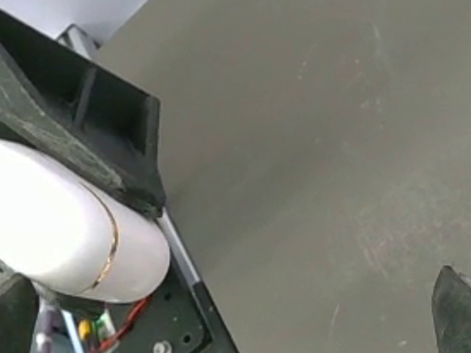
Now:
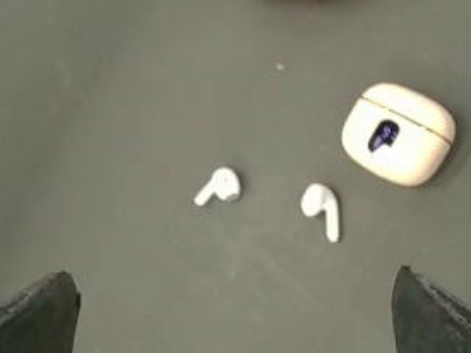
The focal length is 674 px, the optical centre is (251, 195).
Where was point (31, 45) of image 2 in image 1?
[352, 5]
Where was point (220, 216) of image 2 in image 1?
out of view
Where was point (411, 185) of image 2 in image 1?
out of view
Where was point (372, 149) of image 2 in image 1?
out of view
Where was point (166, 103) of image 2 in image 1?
out of view
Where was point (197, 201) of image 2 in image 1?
out of view
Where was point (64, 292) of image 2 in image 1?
on the gripper
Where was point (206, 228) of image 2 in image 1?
out of view
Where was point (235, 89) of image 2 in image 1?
out of view
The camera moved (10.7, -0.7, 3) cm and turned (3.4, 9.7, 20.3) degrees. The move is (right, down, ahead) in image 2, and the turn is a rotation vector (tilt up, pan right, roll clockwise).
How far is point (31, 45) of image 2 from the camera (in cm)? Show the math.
Same point in image 1: (352, 5)
Lens distortion: small
Without the rotation = (352, 5) rotated by (-3.4, -9.7, -20.3) degrees = (175, 44)
Shift in x = 175 - 31 = 144 px
Pixels from centre = 175 - 251 = -76 px
Depth = (focal length · move right - pixels from centre · move ahead) / shift = (674 · 10.7 - (-76) · 3) / 144 = (7211.8 - (-228)) / 144 = 7439.8 / 144 = 51.7 cm
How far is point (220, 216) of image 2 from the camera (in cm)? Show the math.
Same point in image 1: out of view, so can't triangulate
Depth ≈ 39.5 cm
